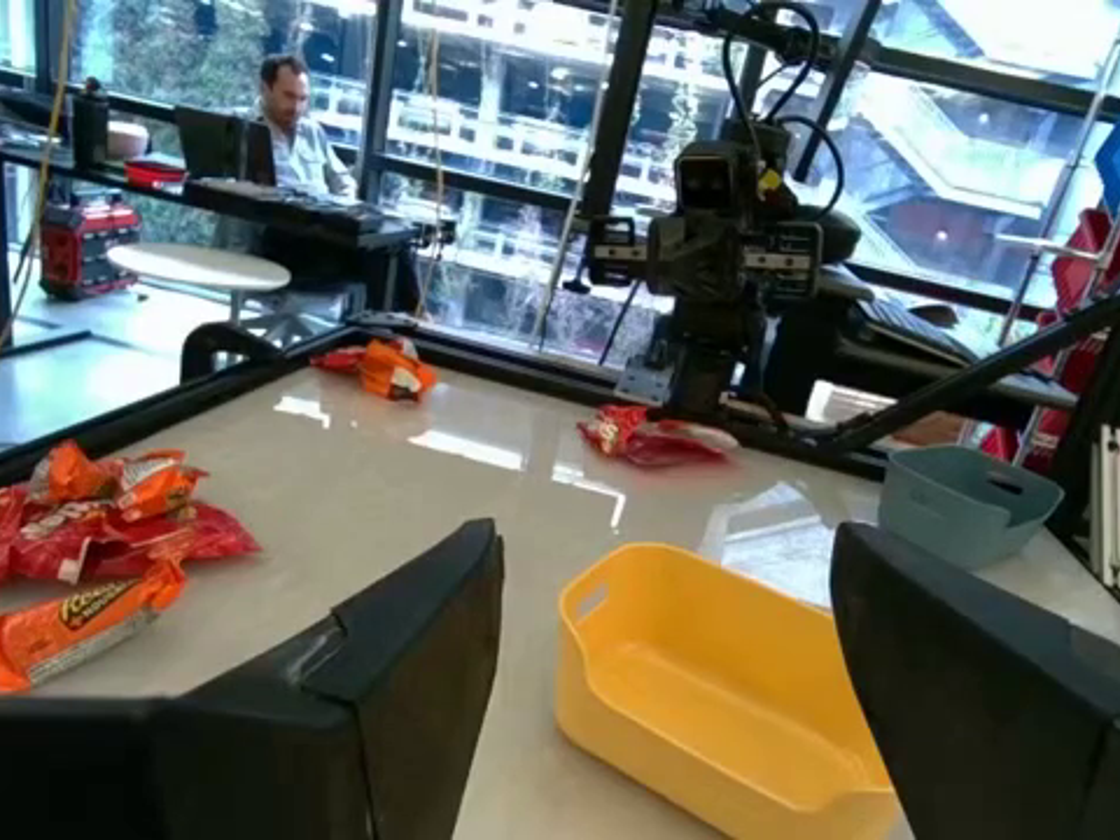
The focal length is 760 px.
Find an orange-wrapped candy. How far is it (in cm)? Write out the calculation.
Location: (50, 638)
Edge pixels: (77, 594), (101, 650)
Size in pixels = √((101 - 77)² + (650 - 594)²) = 61 px
Physical size ≈ 2.5 cm
Depth = focal length × physical size / size in pixels = 760 × 2.5 / 61 = 31.1 cm
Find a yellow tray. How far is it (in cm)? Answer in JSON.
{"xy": [703, 687], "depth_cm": 37.4}
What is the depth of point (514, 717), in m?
0.33
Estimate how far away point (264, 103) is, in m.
3.05
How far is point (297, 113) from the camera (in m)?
3.07
